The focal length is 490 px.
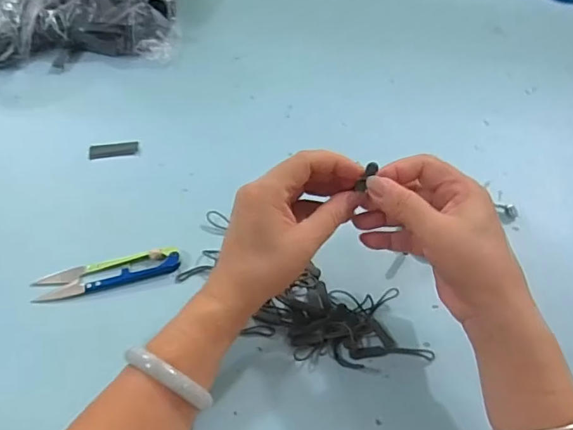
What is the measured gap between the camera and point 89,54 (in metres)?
0.589

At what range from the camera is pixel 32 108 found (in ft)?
1.751

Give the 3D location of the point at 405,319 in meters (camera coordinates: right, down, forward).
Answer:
(0.096, 0.084, 0.394)

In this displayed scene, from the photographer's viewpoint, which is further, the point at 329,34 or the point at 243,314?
the point at 329,34

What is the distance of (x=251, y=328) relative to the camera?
0.389 m

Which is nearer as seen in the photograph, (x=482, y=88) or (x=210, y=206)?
(x=210, y=206)

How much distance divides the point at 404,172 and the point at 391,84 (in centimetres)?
26.1

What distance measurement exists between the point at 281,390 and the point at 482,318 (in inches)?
5.88

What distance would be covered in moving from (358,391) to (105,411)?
17.5 cm

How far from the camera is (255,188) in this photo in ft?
1.100

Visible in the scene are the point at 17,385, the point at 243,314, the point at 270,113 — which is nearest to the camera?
the point at 243,314

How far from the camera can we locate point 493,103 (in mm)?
558

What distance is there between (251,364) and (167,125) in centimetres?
27.8

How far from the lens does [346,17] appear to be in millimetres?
673

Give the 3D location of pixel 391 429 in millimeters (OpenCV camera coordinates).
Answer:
(73, 149, 343)

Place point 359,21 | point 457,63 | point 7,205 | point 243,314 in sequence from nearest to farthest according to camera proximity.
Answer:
point 243,314 < point 7,205 < point 457,63 < point 359,21

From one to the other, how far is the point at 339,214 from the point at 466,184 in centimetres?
8.9

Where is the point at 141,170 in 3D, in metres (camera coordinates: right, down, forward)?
(-0.146, -0.045, 0.487)

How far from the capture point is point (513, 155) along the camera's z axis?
51.3 cm

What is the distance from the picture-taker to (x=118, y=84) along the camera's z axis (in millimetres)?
560

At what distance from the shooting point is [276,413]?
1.137ft

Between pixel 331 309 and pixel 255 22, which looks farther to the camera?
pixel 255 22

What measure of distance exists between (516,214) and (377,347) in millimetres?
193
